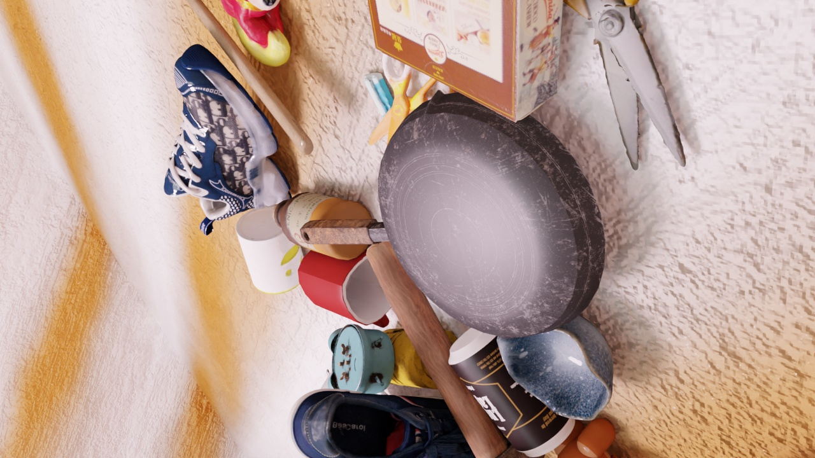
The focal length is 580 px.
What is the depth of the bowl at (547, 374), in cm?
50.7
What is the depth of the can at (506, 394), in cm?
58.6
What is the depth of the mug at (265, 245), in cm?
85.0
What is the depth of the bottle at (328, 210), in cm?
70.9
